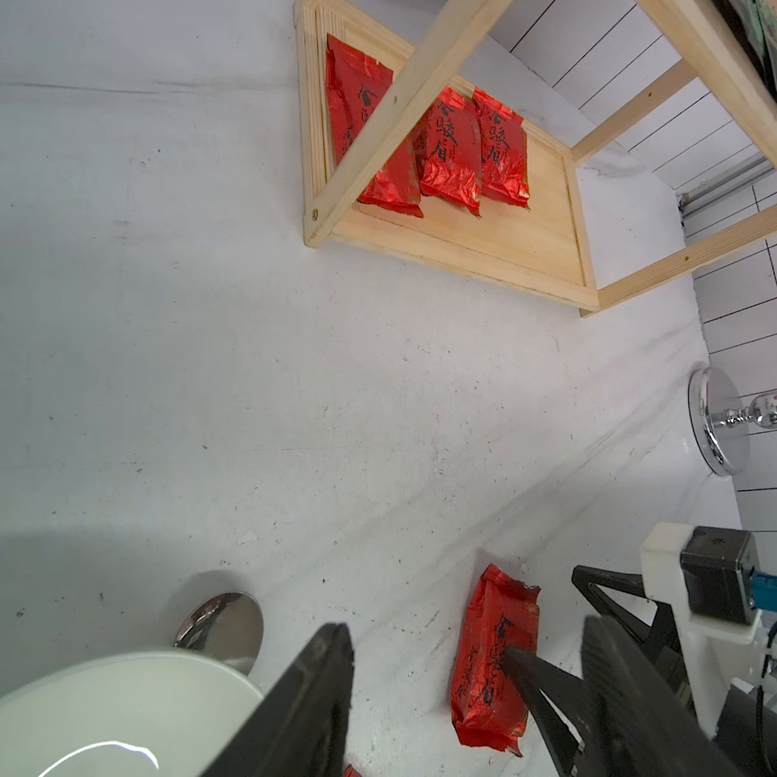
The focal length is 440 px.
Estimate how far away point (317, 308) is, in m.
0.28
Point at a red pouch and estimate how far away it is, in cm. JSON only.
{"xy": [501, 616], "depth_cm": 28.7}
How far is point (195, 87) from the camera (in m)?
0.26
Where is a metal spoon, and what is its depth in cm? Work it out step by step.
Location: (221, 629)
Endpoints: (192, 612), (262, 640)
Size in pixels = sqrt((262 - 192)**2 + (640 - 612)**2) = 75 px
Physical size ~ 3.3 cm
Depth = focal length * physical size / size in pixels = 440 * 3.3 / 75 = 19.4 cm
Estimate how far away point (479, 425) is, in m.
0.34
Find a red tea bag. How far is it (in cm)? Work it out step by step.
Location: (506, 141)
Endpoints: (498, 101), (508, 202)
Size in pixels = sqrt((508 - 498)**2 + (202 - 101)**2) = 101 px
Physical size ~ 8.8 cm
Depth = focal length * physical size / size in pixels = 440 * 8.8 / 101 = 38.3 cm
